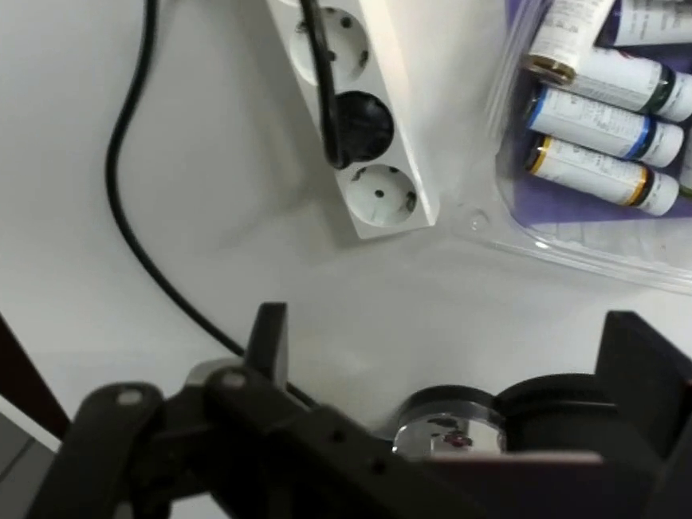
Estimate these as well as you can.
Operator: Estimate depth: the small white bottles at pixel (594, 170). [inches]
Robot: About 12.1 in
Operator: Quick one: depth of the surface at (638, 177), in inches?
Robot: About 12.0 in
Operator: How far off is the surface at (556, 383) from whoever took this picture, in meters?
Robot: About 0.423 m
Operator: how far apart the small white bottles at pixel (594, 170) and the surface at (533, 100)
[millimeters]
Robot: About 50 mm
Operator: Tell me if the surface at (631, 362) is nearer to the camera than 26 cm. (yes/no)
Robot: Yes
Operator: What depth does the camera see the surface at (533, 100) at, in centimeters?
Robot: About 29.4 cm
